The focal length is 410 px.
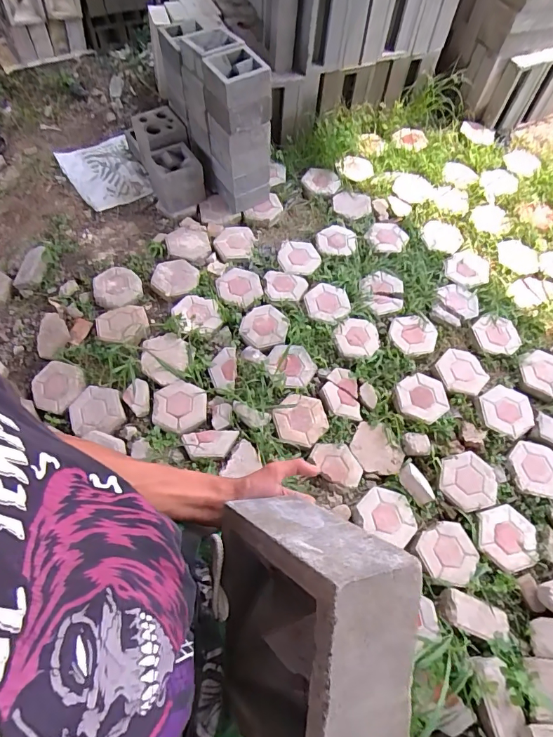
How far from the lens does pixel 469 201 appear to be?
2027 millimetres

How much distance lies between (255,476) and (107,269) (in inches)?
59.13

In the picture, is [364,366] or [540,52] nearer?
[364,366]

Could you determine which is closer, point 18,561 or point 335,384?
point 18,561

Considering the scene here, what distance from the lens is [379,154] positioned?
217.3cm

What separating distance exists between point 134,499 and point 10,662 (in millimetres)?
142

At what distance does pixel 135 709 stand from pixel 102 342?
4.916ft

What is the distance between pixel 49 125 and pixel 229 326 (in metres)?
1.527

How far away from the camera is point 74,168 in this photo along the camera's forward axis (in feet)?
6.798

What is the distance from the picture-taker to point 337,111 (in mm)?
2164

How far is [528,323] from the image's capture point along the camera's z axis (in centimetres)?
176.1

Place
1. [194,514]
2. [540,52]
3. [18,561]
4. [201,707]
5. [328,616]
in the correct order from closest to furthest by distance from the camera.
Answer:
[18,561]
[328,616]
[201,707]
[194,514]
[540,52]

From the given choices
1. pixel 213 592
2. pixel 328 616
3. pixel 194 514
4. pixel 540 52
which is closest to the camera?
pixel 328 616

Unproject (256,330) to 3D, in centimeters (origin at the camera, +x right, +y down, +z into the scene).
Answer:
(-8.3, -15.6, 172.4)

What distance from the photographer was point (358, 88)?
85.89 inches

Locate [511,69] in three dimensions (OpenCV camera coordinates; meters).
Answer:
(1.216, -1.551, 2.145)

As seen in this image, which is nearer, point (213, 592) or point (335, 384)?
point (213, 592)

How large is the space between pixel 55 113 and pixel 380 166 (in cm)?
168.8

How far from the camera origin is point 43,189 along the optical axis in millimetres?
1964

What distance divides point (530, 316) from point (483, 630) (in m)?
1.233

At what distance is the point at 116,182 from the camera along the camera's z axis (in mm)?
2026

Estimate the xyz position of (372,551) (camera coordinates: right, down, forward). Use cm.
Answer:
(8.6, 16.4, 37.0)

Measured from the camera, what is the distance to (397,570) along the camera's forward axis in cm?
34.0
